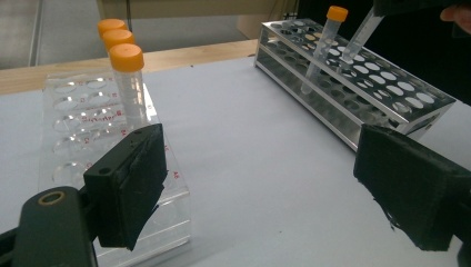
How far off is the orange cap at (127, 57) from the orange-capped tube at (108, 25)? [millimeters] 53 mm.
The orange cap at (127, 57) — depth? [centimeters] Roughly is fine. 15 cm.
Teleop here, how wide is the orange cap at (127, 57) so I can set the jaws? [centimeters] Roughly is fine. 2 cm.
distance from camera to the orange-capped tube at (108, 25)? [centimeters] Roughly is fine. 18 cm.
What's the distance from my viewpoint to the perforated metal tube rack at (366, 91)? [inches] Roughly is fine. 10 in.
